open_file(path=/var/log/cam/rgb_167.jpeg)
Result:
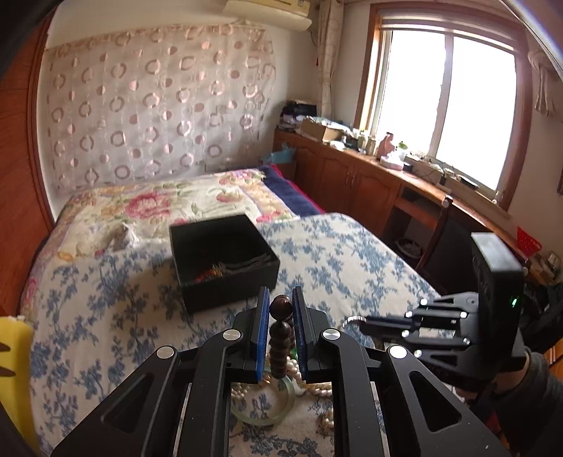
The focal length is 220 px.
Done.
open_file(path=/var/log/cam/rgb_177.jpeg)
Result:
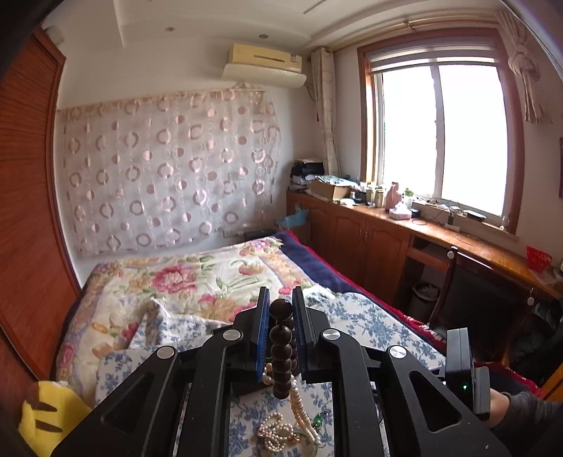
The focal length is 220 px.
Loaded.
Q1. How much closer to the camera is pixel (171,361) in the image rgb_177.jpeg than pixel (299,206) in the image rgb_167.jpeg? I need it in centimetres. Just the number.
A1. 109.0

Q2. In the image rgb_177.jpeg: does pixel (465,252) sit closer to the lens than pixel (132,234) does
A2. Yes.

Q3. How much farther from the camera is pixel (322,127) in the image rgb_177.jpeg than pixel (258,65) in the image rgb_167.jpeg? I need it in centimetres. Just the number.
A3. 43.5

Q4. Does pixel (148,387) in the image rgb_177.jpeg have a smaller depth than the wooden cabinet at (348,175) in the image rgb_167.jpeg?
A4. Yes.

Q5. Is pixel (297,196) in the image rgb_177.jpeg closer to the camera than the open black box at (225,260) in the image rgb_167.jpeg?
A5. No.

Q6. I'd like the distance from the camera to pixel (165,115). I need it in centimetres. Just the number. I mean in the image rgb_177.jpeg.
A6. 153.9

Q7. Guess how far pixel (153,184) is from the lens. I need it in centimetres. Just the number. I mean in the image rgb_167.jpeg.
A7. 116.5

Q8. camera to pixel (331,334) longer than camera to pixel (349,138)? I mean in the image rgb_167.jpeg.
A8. No.

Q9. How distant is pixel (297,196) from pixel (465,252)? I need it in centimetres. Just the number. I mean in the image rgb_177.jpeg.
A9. 170.6

